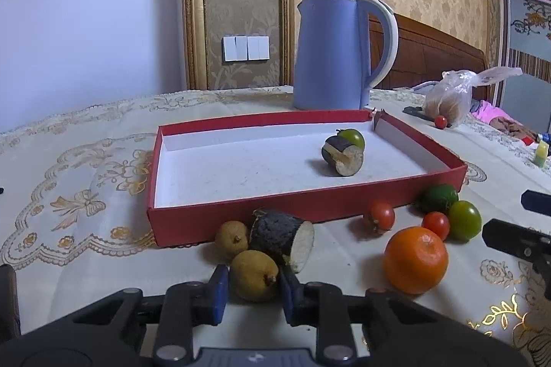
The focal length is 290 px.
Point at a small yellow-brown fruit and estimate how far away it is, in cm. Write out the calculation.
Position in the image: (254, 276)
Edge pixels: (249, 302), (257, 250)
Size in pixels = sqrt((257 - 249)^2 + (302 - 250)^2) = 53 px
Physical size ≈ 2.8 cm
Distance = focal length * physical size / size in pixels = 290 * 2.8 / 53 = 15.3 cm
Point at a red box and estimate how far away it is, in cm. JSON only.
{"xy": [302, 204], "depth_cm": 20.3}
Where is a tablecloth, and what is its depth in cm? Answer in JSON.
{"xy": [73, 266], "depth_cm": 17.6}
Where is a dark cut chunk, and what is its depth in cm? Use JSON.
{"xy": [280, 237], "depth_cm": 16.5}
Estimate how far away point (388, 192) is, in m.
0.219
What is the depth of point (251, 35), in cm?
87.7
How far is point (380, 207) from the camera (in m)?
0.202
